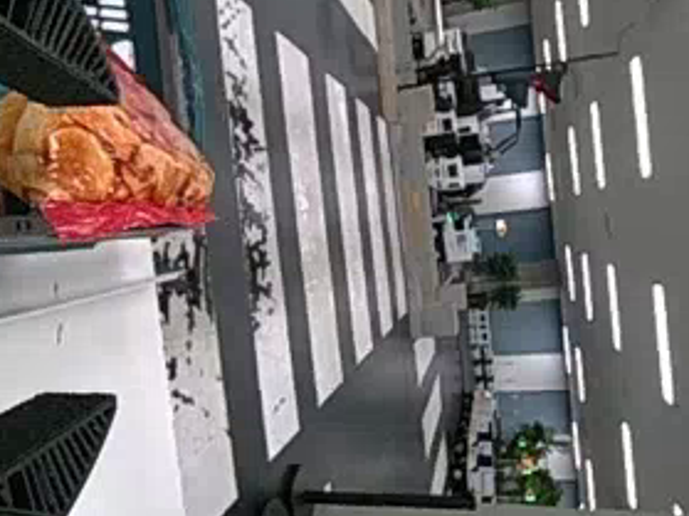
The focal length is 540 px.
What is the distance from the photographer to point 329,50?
13.872 feet

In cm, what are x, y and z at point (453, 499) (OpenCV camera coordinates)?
(51.1, 114.8, 257.9)

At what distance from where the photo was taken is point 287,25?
10.834 feet

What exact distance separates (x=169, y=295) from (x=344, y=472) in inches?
88.60

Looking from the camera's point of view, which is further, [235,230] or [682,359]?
[682,359]

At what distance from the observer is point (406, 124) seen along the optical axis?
6.732 m

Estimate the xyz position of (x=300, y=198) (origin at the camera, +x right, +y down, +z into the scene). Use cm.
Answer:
(-27.3, -36.1, 323.7)

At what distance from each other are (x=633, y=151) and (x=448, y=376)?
5204 mm

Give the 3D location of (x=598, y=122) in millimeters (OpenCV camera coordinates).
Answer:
(3644, -1960, 7844)

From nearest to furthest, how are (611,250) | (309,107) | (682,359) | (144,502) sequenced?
1. (144,502)
2. (309,107)
3. (682,359)
4. (611,250)

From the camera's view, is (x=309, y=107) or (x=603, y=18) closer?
(x=309, y=107)

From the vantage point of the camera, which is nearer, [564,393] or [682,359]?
[682,359]

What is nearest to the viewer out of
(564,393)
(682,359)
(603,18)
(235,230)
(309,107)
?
(235,230)

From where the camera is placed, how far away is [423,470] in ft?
21.510

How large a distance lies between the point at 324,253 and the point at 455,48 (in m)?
6.527

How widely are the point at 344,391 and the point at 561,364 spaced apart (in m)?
12.242

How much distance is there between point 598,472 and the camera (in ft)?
33.898

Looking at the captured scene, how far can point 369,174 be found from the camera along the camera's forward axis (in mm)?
5184

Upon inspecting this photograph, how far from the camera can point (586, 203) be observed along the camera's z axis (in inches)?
373.06

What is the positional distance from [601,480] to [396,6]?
8.910 meters

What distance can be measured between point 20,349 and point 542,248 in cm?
1523.4

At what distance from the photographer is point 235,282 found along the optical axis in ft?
7.711

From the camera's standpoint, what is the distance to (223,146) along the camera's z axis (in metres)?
2.344
